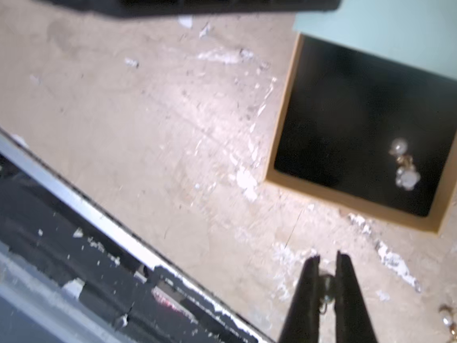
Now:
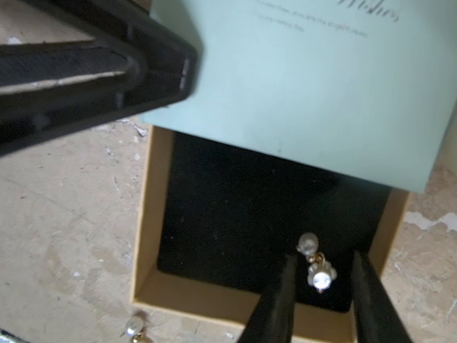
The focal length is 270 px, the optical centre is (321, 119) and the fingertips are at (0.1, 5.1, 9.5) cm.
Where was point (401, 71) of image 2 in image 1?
out of view
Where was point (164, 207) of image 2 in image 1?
[286, 114]
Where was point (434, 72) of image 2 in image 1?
out of view
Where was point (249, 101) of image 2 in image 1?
[372, 15]
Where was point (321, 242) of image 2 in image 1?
[409, 146]
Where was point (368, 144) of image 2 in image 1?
out of view
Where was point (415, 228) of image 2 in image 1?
out of view
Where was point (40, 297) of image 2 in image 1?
[166, 205]
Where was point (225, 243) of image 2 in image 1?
[330, 148]
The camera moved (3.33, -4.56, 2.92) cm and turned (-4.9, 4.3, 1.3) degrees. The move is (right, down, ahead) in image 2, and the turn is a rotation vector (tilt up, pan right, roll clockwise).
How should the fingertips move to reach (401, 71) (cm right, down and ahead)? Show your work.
In image 1: out of view, so can't triangulate
Estimated depth: about 8.0 cm
Right of the camera = (x - centre x) * depth / focal length = (401 - 321) * 8.0 / 270 = 2.4 cm
Down from the camera = (y - centre y) * depth / focal length = (71 - 119) * 8.0 / 270 = -1.4 cm
From the fingertips = (right, down, depth) - fingertips = (2.4, -1.4, 8.0) - (0.1, 5.1, 9.5) = (2.3, -6.5, -1.5) cm
Would the fingertips close on that exact spot? no
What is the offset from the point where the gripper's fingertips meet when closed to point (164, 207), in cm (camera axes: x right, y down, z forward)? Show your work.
In image 1: (286, 114)
Lens distortion: small
Corrected for the turn = (286, 114) rotated by (4.9, -4.3, -1.3) degrees = (265, 92)
Parallax in y = 92 - 207 = -115 px
Pixels from centre = 92 - 119 = -27 px
Depth = (focal length * move down - pixels from centre * move ahead) / parallax = (270 * (-4.56) - (-27) * 2.92) / (-115) = (-1231.2 - (-78.84)) / (-115) = -1152.36 / (-115) = 10.0 cm
Right of the camera: about -5.8 cm
Down from the camera: about 3.0 cm
From the fingertips = (right, down, depth) - fingertips = (-5.8, 3.0, 10.0) - (0.1, 5.1, 9.5) = (-5.9, -2.1, 0.5) cm
Would the fingertips close on that exact spot? no
